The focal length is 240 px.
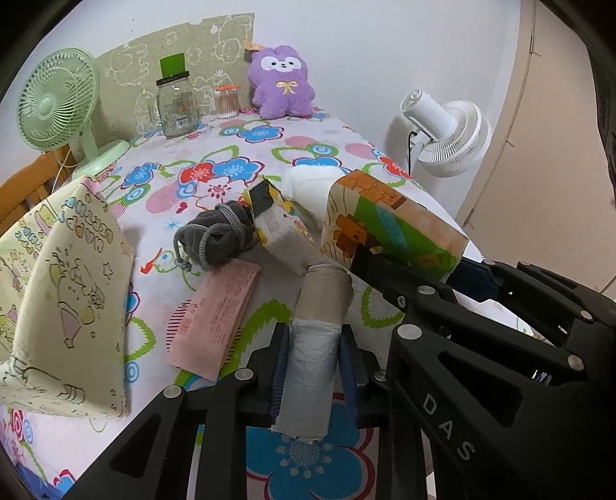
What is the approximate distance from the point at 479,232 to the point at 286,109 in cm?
111.2

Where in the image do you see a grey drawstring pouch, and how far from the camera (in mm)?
(219,238), 157 mm

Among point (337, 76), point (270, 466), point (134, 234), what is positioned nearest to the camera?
point (270, 466)

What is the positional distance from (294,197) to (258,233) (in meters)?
0.08

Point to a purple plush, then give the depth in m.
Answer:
[281,82], 0.375 m

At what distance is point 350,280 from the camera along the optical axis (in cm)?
13.1

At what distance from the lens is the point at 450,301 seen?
0.08 m

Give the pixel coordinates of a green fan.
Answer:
(57,104)

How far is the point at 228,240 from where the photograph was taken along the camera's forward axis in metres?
0.16

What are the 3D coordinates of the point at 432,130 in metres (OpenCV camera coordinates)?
(0.344, -0.390, 0.520)

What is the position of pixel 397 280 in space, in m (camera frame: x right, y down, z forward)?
(0.038, 0.005, 0.099)

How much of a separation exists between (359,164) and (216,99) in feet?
1.23

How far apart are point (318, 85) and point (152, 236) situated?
583 millimetres

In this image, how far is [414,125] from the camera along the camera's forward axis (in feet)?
1.84

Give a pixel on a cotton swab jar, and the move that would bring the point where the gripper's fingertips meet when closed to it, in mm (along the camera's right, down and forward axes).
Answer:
(226, 101), offset (-185, -405, 272)

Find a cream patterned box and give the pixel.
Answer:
[65, 300]

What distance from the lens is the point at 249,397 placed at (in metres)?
0.07

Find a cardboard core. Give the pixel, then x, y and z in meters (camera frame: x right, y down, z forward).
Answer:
(323, 296), at (0.006, 0.014, 0.121)

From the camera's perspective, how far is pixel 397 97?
578mm

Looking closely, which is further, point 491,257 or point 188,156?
point 491,257

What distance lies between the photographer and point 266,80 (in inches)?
14.61

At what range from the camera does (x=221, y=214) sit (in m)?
0.16

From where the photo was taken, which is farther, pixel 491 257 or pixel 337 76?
pixel 491 257
